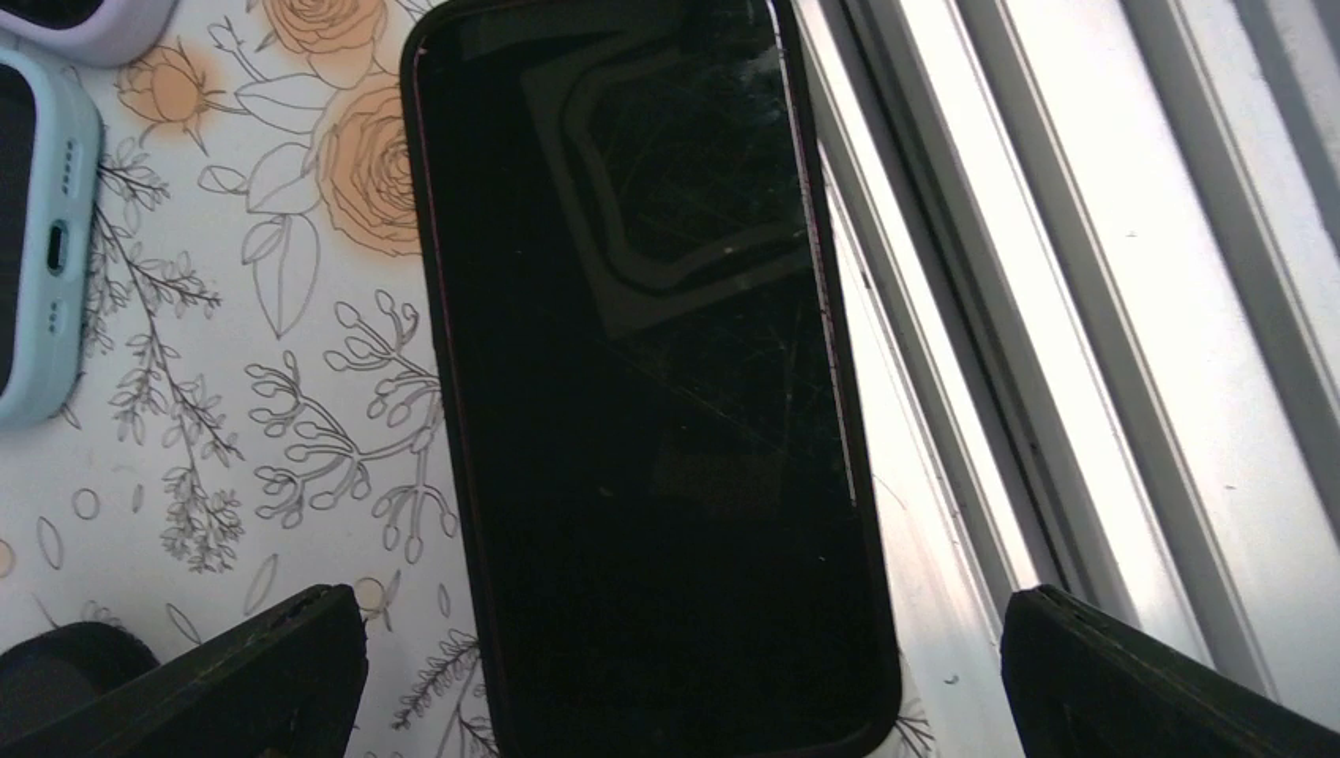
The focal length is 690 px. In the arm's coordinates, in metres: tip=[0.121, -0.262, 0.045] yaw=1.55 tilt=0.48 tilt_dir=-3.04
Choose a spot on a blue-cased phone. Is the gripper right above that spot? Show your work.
Blue-cased phone: at (48, 114)
Where the gripper would land: (696, 570)
Error right in the picture ≈ -0.125 m
Error up in the picture ≈ 0.088 m
Picture right, in the arm's axes = (cos(yaw), sin(yaw)) = (cos(1.55), sin(1.55)) = (0.021, 1.000)
Picture up, in the arm's axes = (-sin(yaw), cos(yaw)) = (-1.000, 0.021)
Move = error right × picture right + error up × picture up = -0.125 × (0.021, 1.000) + 0.088 × (-1.000, 0.021) = (-0.091, -0.123) m
Target = tip + move = (0.121, -0.262) + (-0.091, -0.123) = (0.030, -0.385) m
Distance to move = √((-0.091)² + (-0.123)²) = 0.153 m
Lined up (within 0.02 m)? 0.153 ≥ 0.02, so no
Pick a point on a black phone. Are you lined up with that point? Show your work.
Black phone: at (662, 466)
Where the gripper would land: (696, 570)
Error right in the picture ≈ -0.005 m
Error up in the picture ≈ 0.019 m
Picture right, in the arm's axes = (cos(yaw), sin(yaw)) = (cos(1.55), sin(1.55)) = (0.021, 1.000)
Picture up, in the arm's axes = (-sin(yaw), cos(yaw)) = (-1.000, 0.021)
Move = error right × picture right + error up × picture up = -0.005 × (0.021, 1.000) + 0.019 × (-1.000, 0.021) = (-0.019, -0.005) m
Target = tip + move = (0.121, -0.262) + (-0.019, -0.005) = (0.102, -0.267) m
Distance to move = √((-0.019)² + (-0.005)²) = 0.01965 m
Lined up (within 0.02 m)? 0.01965 < 0.02, so yes
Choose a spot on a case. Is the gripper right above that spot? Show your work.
Case: at (114, 35)
Where the gripper would land: (696, 570)
Error right in the picture ≈ -0.116 m
Error up in the picture ≈ 0.107 m
Picture right, in the arm's axes = (cos(yaw), sin(yaw)) = (cos(1.55), sin(1.55)) = (0.021, 1.000)
Picture up, in the arm's axes = (-sin(yaw), cos(yaw)) = (-1.000, 0.021)
Move = error right × picture right + error up × picture up = -0.116 × (0.021, 1.000) + 0.107 × (-1.000, 0.021) = (-0.109, -0.114) m
Target = tip + move = (0.121, -0.262) + (-0.109, -0.114) = (0.012, -0.376) m
Distance to move = √((-0.109)² + (-0.114)²) = 0.158 m
Lined up (within 0.02 m)? 0.158 ≥ 0.02, so no
